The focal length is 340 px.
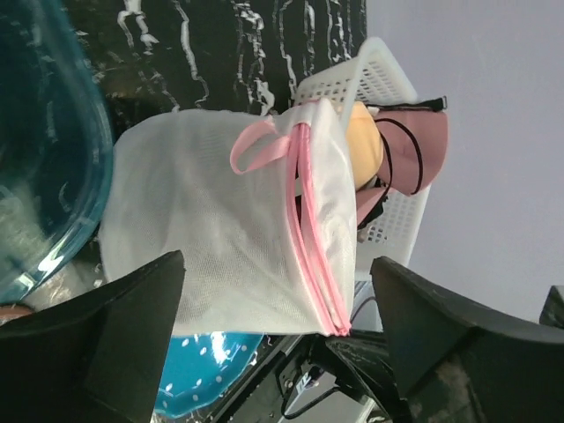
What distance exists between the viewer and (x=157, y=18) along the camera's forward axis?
10.97 inches

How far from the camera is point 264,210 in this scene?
189 millimetres

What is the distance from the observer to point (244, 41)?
35.4cm

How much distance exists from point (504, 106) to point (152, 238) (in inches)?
21.95

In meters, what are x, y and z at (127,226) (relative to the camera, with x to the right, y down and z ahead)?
(-0.103, 0.007, 0.226)

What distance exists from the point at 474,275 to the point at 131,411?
2.451 feet

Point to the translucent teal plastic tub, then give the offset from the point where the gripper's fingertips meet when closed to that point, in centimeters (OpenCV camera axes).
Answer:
(53,132), offset (-16.0, -7.7, 9.0)

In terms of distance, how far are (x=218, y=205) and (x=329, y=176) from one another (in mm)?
67

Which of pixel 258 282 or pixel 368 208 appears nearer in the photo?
pixel 258 282

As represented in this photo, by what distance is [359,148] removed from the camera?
17.65 inches

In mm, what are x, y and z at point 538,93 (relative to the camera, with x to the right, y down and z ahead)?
(371, -176, 494)

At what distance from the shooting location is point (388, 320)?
0.119m

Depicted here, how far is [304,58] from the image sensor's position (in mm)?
434

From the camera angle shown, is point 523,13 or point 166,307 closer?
point 166,307

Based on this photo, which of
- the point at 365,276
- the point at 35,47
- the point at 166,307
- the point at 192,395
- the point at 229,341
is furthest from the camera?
the point at 365,276

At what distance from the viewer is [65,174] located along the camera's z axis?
0.251m

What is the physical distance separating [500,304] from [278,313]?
67.0cm

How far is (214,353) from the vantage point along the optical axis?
0.408m
